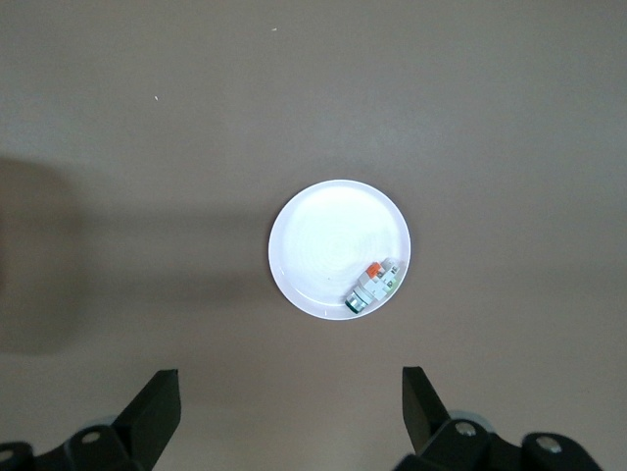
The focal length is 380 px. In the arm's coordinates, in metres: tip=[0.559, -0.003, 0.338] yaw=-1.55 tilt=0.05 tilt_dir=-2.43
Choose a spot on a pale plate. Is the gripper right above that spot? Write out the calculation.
Pale plate: at (323, 236)
Going straight down, the gripper lands at: (297, 243)
Error right in the picture ~ 0.034 m
Error up in the picture ~ 0.007 m
Picture right, in the arm's axes = (cos(yaw), sin(yaw)) = (cos(-1.55), sin(-1.55)) = (0.021, -1.000)
Picture up, in the arm's axes = (-sin(yaw), cos(yaw)) = (1.000, 0.021)
Move = error right * picture right + error up * picture up = 0.034 * (0.021, -1.000) + 0.007 * (1.000, 0.021) = (0.008, -0.034) m
Target = tip + move = (0.559, -0.003) + (0.008, -0.034) = (0.567, -0.037) m
Distance to move = sqrt(0.008**2 + (-0.034)**2) = 0.035 m
Lined up (within 0.02 m)? 0.035 >= 0.02, so no
